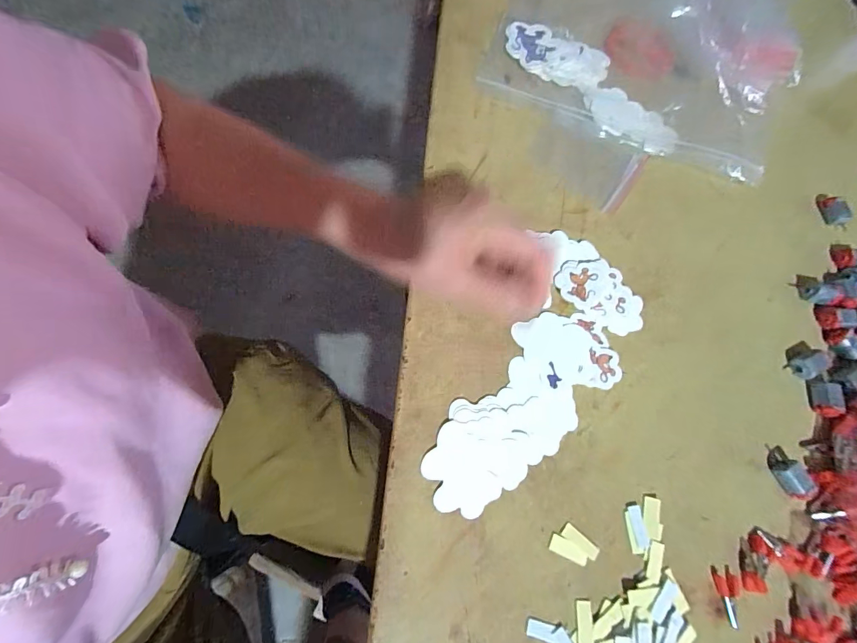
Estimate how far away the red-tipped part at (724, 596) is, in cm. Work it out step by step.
Opposite edges: (724, 566), (735, 629)
True size: about 4.6 cm
Size in the image = sqrt((735 - 724)^2 + (629 - 566)^2) = 64 px
Focal length: about 400 px
Depth = focal length * true size / size in the image = 400 * 4.6 / 64 = 28.7 cm
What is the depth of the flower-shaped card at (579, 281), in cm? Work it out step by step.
Opposite edges: (554, 284), (611, 284)
True size: about 4.9 cm
Size in the image = 611 - 554 = 57 px
Depth = focal length * true size / size in the image = 400 * 4.9 / 57 = 34.4 cm
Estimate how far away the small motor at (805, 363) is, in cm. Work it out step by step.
Opposite edges: (791, 373), (828, 355)
True size: about 3.6 cm
Size in the image = sqrt((828 - 791)^2 + (373 - 355)^2) = 41 px
Depth = focal length * true size / size in the image = 400 * 3.6 / 41 = 35.1 cm
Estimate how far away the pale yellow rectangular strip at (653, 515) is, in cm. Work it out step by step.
Opposite edges: (651, 496), (653, 540)
True size: about 3.3 cm
Size in the image = sqrt((653 - 651)^2 + (540 - 496)^2) = 44 px
Depth = focal length * true size / size in the image = 400 * 3.3 / 44 = 30.0 cm
